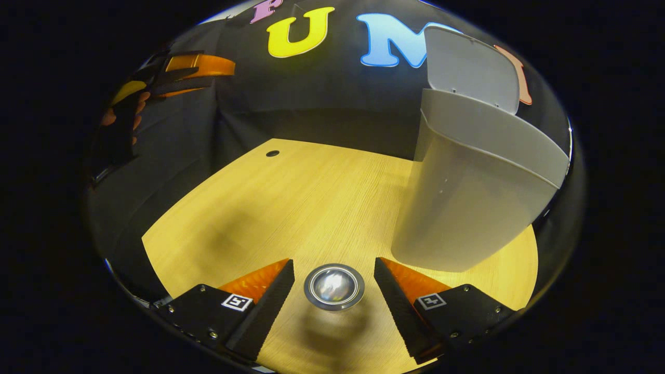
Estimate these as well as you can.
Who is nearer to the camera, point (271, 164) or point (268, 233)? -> The nearer one is point (268, 233).
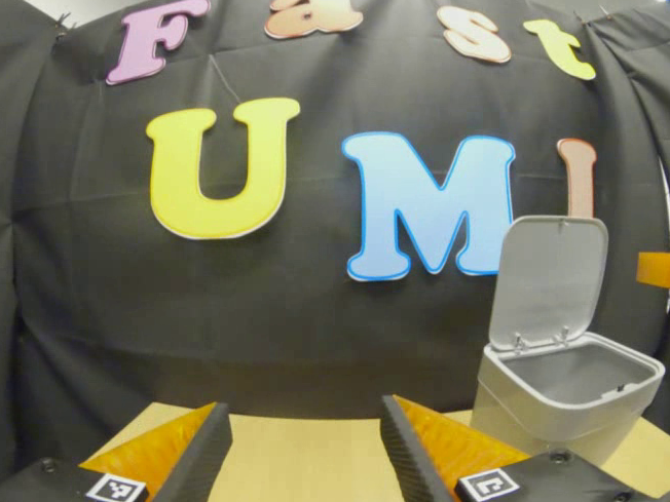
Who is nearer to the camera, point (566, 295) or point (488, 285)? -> The nearer one is point (566, 295).
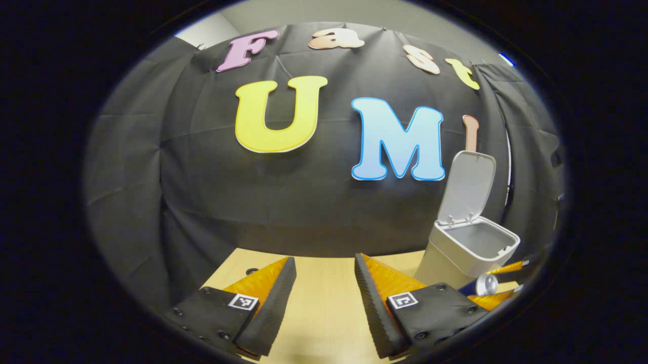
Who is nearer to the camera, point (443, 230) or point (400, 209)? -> The nearer one is point (443, 230).
